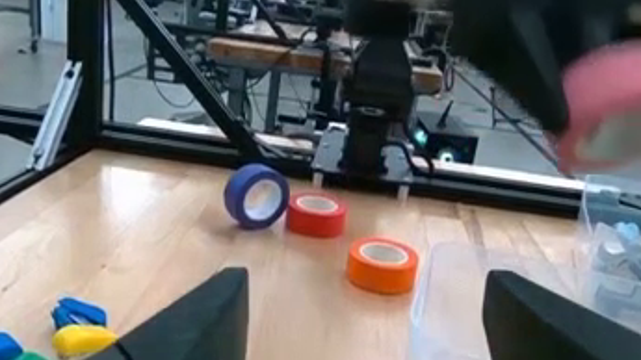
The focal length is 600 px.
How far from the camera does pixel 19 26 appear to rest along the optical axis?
4546mm

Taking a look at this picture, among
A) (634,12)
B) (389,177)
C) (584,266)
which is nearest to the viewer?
(634,12)

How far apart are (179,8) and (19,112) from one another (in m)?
1.73

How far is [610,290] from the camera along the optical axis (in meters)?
0.52

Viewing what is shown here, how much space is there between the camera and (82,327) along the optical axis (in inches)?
14.46

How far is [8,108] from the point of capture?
79.6 centimetres

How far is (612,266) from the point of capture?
52.5cm

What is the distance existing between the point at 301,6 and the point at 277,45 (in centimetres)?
33.4

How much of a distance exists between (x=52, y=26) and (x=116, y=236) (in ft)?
14.54

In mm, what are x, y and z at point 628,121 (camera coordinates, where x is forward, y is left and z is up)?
(260, -133, 25)

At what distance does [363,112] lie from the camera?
2.445 ft

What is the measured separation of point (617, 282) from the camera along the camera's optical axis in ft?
1.71

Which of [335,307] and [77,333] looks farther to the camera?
[335,307]

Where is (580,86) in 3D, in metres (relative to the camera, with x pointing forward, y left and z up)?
(0.268, -0.115, 0.041)

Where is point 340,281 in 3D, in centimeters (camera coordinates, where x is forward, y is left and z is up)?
(52.1, -1.8, -8.8)

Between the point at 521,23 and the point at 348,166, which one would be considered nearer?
the point at 521,23

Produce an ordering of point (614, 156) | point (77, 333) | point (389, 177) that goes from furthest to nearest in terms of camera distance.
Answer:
point (389, 177), point (77, 333), point (614, 156)

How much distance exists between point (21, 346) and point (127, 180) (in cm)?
35.3

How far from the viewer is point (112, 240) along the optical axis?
1.764 feet

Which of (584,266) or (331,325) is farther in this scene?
(584,266)

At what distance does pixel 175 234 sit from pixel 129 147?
0.26m

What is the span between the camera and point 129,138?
77.8 centimetres

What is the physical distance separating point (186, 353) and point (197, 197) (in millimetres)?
600
